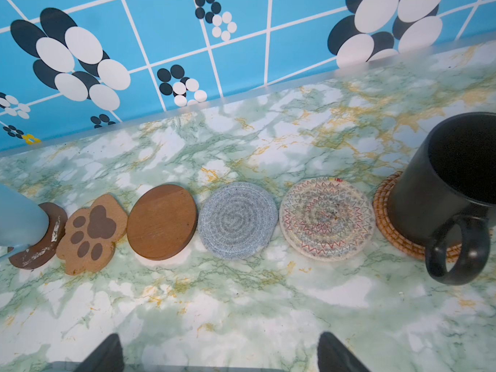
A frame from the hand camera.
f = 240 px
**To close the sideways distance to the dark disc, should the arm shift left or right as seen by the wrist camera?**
left

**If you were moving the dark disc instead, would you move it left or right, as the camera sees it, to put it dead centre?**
right

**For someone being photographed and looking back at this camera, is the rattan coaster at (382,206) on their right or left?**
left

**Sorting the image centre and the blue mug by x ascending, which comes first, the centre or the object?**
the object

